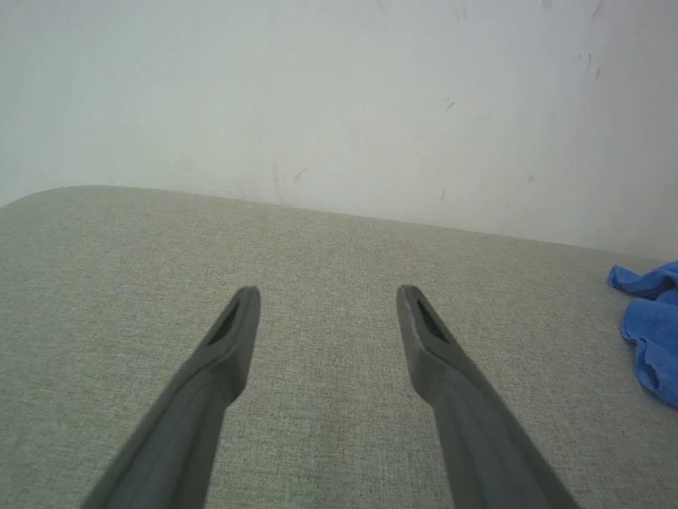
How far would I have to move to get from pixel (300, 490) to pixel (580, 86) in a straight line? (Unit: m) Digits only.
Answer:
0.554
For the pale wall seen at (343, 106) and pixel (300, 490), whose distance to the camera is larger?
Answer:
pale wall seen at (343, 106)
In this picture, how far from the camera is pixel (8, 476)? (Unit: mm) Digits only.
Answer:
152
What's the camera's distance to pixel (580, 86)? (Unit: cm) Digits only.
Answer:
45.0
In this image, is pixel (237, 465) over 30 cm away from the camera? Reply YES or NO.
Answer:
NO
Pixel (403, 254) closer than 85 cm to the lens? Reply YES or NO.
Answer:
YES
